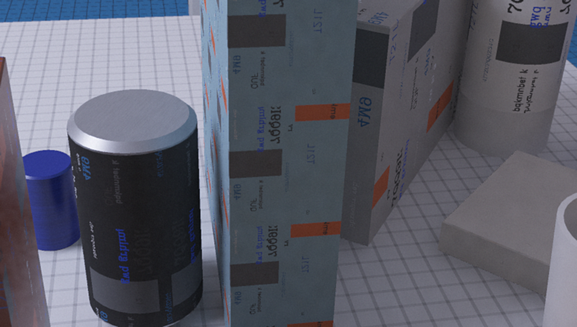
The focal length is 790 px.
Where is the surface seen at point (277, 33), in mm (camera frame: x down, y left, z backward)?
(-53, 5, -324)

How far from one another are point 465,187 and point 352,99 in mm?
156

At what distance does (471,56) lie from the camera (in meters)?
0.604

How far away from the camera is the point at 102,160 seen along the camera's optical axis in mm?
383

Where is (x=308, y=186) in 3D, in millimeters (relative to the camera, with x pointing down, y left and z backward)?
(11, -9, -366)

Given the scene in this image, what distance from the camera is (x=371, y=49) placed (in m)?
0.449

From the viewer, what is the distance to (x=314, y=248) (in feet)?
1.263

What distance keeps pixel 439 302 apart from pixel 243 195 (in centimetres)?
17.0

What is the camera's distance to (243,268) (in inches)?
15.14

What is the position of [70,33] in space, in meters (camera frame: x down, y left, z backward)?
(-0.134, 0.224, -0.812)

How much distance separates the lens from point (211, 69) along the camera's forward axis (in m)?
0.441

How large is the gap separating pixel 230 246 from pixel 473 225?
0.624 feet

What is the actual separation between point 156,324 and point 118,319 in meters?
0.021

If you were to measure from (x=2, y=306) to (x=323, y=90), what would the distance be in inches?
6.15

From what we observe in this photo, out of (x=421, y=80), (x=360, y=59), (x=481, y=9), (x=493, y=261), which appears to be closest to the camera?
(x=360, y=59)

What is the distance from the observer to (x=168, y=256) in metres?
0.418

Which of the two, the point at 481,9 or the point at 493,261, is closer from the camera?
the point at 493,261

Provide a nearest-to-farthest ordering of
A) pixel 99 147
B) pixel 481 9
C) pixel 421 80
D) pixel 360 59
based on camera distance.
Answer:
1. pixel 99 147
2. pixel 360 59
3. pixel 421 80
4. pixel 481 9

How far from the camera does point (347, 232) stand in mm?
518

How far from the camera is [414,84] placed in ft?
1.707

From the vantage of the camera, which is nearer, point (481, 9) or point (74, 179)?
point (74, 179)

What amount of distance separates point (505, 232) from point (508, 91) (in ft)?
0.461
